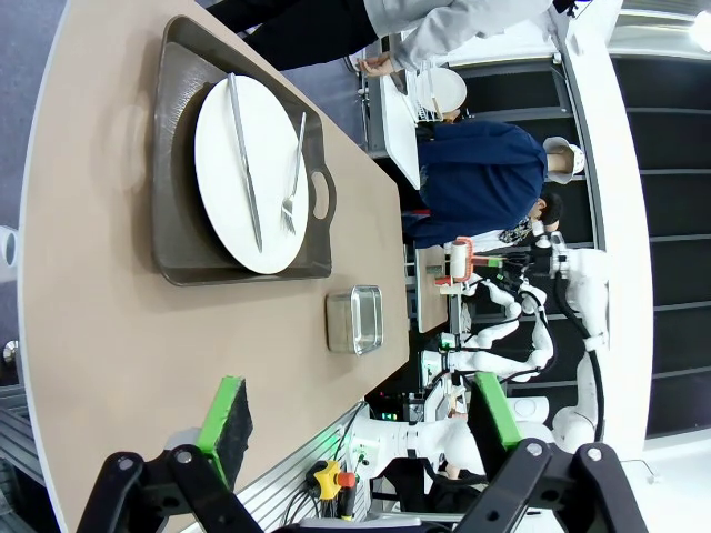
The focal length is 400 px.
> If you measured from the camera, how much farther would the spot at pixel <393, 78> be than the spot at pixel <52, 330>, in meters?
1.25m
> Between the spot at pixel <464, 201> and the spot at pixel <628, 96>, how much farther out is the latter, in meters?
1.38m
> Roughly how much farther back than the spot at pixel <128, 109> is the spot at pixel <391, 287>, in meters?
0.83m
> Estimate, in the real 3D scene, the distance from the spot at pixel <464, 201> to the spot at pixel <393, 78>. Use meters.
0.76m
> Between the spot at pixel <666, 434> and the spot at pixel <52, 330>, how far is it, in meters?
4.96m
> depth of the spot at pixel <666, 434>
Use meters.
3.18m
